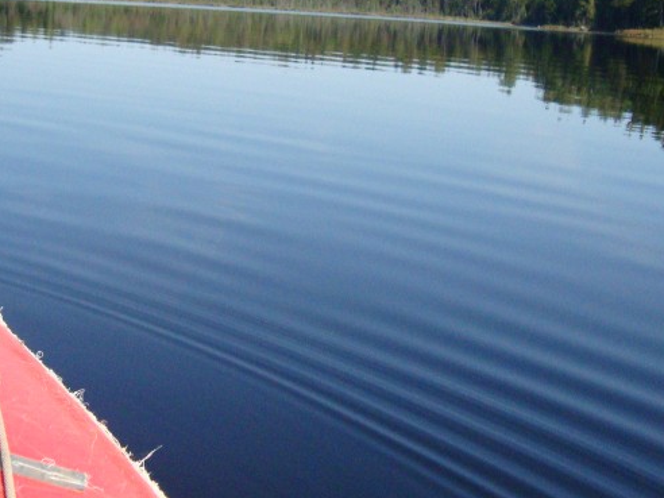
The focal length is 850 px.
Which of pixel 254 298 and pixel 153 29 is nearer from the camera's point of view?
pixel 254 298

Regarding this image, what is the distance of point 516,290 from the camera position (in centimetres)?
992

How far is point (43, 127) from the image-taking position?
56.1ft

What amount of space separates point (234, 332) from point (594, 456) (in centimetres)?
326

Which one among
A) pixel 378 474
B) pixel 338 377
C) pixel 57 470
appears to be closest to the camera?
pixel 57 470

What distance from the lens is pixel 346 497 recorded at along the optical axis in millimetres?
5842

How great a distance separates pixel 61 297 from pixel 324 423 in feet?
10.9

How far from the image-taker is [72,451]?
4174 mm

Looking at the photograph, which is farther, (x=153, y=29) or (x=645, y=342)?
(x=153, y=29)

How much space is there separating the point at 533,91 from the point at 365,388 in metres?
26.9

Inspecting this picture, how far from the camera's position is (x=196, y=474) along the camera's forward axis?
5843mm

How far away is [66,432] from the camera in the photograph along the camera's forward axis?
14.3ft

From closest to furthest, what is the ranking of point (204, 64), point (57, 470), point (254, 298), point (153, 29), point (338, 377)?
point (57, 470)
point (338, 377)
point (254, 298)
point (204, 64)
point (153, 29)

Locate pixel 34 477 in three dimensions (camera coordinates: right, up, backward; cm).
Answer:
(-132, -101, -377)

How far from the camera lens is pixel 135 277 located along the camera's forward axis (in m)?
9.13

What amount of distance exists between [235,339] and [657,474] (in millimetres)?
3599

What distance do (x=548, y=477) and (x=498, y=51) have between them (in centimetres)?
5856

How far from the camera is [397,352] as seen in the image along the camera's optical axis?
798 centimetres

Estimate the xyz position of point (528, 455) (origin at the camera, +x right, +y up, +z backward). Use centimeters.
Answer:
(142, -149, -654)

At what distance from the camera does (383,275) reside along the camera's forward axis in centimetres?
999

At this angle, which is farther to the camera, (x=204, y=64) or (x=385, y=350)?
(x=204, y=64)

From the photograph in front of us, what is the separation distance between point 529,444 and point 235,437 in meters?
2.20

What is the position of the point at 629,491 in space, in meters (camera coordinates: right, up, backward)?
(2.03, -1.66, -6.26)
